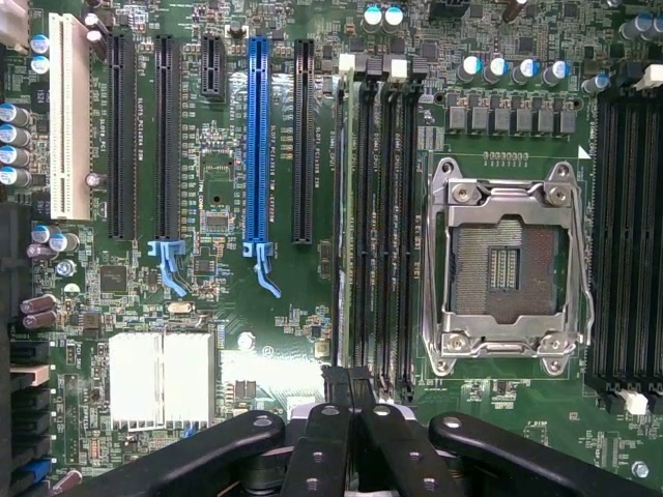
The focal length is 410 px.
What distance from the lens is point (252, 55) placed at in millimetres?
179

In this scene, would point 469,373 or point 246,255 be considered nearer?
point 246,255

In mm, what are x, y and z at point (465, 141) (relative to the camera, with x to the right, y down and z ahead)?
(64, -53, 192)

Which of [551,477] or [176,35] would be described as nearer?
[551,477]

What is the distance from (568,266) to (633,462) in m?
0.107

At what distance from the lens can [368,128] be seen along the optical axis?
18.8 centimetres

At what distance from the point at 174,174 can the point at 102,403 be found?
0.372 feet

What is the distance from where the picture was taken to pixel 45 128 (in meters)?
0.184

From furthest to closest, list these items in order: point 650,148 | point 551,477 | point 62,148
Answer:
point 650,148 > point 62,148 > point 551,477

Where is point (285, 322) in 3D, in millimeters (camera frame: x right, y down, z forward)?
(-21, 33, 193)

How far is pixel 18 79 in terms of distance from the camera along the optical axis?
18.2 centimetres

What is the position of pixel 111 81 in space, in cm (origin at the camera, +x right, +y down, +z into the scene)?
(-9.6, -7.5, 17.7)

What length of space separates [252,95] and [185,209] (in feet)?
0.197

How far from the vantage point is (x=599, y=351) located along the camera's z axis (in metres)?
0.196

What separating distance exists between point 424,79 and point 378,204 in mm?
58

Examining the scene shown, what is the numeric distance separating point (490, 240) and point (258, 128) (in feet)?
0.391

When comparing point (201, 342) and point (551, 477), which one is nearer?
point (551, 477)

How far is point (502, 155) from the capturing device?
0.193 metres

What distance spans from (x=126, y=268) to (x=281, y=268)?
0.072 metres

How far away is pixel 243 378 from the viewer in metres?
0.193

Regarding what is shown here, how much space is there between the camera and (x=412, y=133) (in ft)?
0.620

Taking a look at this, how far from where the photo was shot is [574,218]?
7.62 inches

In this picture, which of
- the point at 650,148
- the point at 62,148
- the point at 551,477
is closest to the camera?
the point at 551,477
